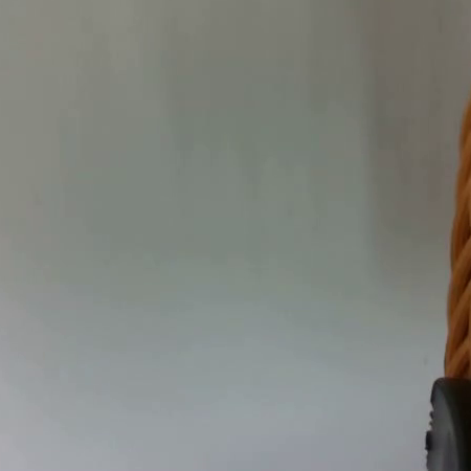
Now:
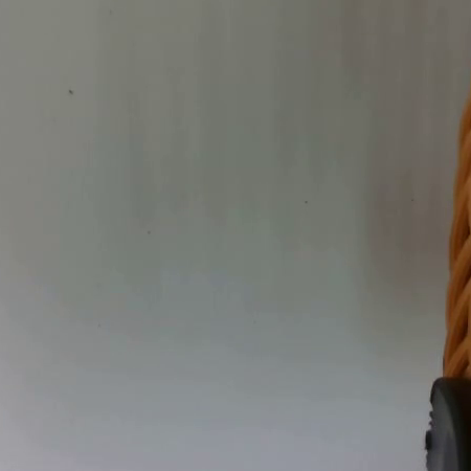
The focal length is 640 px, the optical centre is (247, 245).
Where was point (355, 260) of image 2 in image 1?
[318, 307]
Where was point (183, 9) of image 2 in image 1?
[135, 110]
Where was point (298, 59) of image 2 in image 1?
[247, 138]
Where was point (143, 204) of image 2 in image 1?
[115, 281]
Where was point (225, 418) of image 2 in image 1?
[207, 456]
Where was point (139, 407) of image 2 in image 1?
[127, 454]
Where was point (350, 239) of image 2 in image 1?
[311, 289]
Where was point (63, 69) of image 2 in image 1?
[32, 175]
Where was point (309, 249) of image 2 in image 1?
[273, 303]
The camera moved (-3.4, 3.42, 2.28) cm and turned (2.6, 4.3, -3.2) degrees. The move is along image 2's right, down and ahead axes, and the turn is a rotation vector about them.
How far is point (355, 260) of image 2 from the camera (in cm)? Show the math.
In image 1: (318, 307)
Lens distortion: small
Corrected for the turn = (318, 307) rotated by (-2.6, -4.3, 3.2) degrees = (266, 339)
Parallax in x = 266 - 355 = -89 px
Pixels from centre = 266 - 247 = 19 px
Depth = (focal length × move right - pixels from centre × move ahead) / parallax = (640 × (-3.4) - 19 × 2.28) / (-89) = (-2176 - 43.32) / (-89) = -2219.32 / (-89) = 24.9 cm
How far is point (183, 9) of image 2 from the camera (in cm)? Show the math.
In image 1: (135, 110)
Lens distortion: small
Corrected for the turn = (135, 110) rotated by (-2.6, -4.3, 3.2) degrees = (93, 131)
Parallax in y = 131 - 9 = 122 px
Pixels from centre = 131 - 245 = -114 px
Depth = (focal length × move down - pixels from centre × move ahead) / parallax = (640 × 3.42 - (-114) × 2.28) / 122 = (2188.8 - (-259.92)) / 122 = 2448.72 / 122 = 20.1 cm
